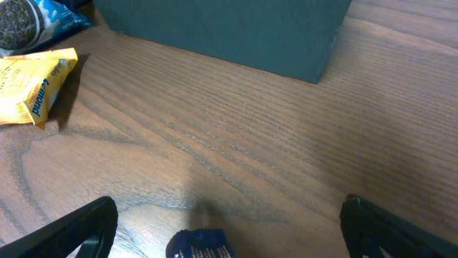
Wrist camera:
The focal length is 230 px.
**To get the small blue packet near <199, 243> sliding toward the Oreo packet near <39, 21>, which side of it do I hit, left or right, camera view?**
right

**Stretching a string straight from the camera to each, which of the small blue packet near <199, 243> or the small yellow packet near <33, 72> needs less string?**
the small blue packet

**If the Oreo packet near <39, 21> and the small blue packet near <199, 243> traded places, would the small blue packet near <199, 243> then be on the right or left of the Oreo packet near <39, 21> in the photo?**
left

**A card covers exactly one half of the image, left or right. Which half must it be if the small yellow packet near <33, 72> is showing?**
right

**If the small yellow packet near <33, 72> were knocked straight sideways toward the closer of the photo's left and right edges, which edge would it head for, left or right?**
left

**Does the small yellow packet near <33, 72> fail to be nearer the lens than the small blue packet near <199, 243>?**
yes

